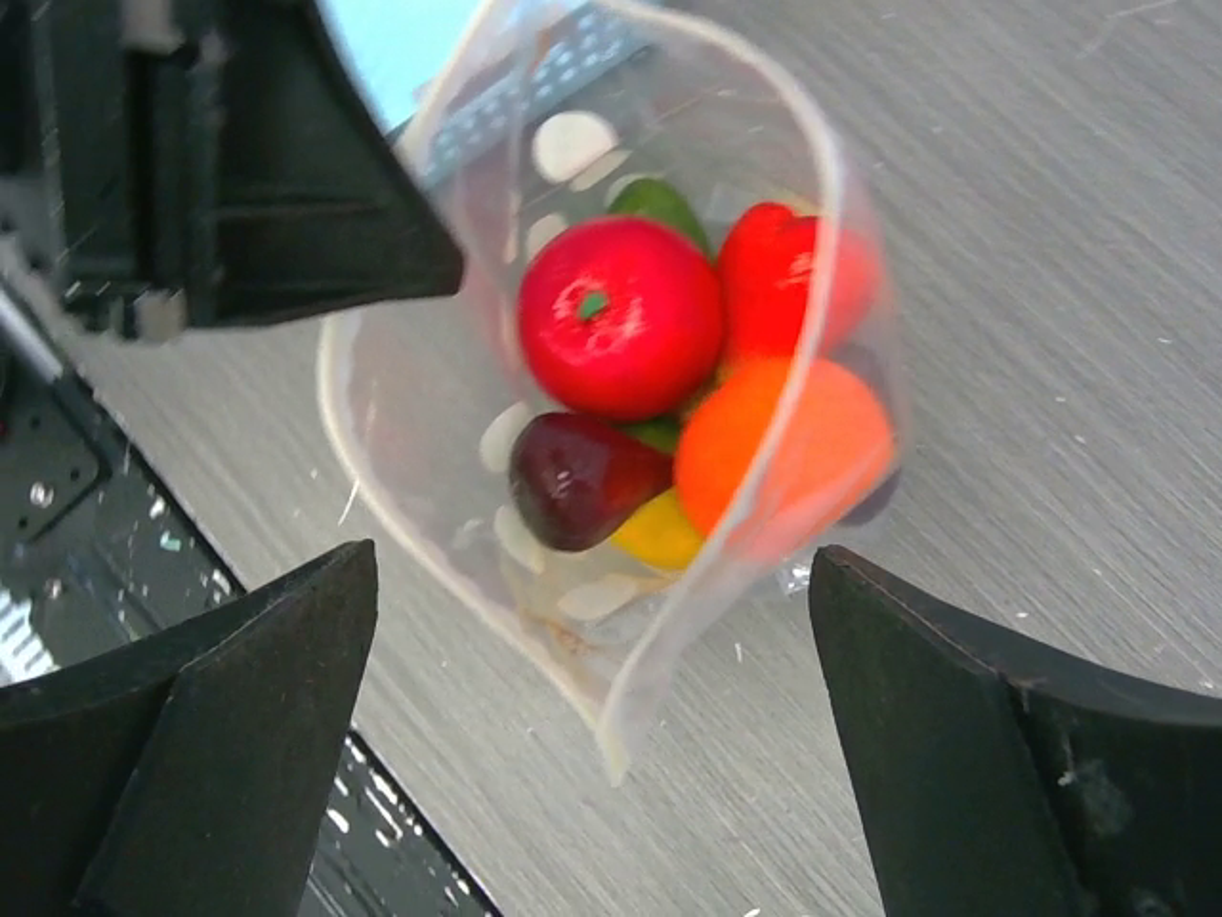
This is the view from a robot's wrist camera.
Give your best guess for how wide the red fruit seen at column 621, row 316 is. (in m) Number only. 0.074
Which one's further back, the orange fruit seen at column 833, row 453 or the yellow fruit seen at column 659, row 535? yellow fruit
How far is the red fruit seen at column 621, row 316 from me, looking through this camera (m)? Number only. 0.255
